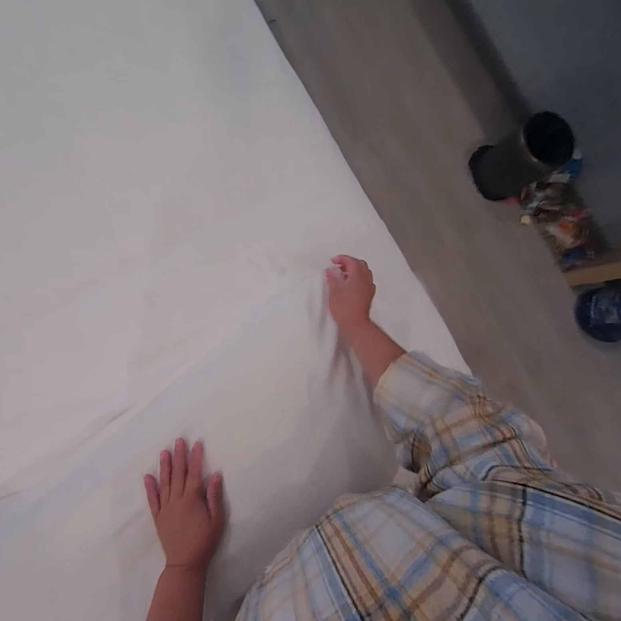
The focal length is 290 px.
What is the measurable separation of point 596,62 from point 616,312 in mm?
963

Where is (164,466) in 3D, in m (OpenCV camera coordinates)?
(-0.203, 0.218, 0.408)

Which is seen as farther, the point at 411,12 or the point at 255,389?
the point at 411,12

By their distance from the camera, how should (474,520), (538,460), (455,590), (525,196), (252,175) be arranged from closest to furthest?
(455,590)
(474,520)
(538,460)
(252,175)
(525,196)

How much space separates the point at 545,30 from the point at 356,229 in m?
1.337

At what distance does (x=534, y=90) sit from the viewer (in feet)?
4.090

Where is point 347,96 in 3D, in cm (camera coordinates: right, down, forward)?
(18.2, -104.1, 142.2)

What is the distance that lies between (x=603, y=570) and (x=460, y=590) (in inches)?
2.90

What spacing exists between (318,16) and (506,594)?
192.5cm

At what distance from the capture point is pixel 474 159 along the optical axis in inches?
51.57

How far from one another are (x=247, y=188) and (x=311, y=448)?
51.2 centimetres

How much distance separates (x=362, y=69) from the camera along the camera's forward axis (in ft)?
4.642

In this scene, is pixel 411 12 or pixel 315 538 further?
pixel 411 12

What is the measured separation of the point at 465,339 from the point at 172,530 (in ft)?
4.386

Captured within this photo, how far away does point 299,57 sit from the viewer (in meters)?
1.415

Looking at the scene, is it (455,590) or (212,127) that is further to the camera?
(212,127)

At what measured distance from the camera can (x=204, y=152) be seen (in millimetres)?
628

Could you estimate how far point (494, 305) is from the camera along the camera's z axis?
1.283 meters

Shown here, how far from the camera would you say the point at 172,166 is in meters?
0.628

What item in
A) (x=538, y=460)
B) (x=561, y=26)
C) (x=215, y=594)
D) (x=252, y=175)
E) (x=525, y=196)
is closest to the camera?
(x=538, y=460)

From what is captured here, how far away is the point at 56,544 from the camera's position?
406mm

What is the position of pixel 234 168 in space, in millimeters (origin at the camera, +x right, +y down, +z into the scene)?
(-161, -302, 620)

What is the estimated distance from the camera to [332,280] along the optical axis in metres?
0.444
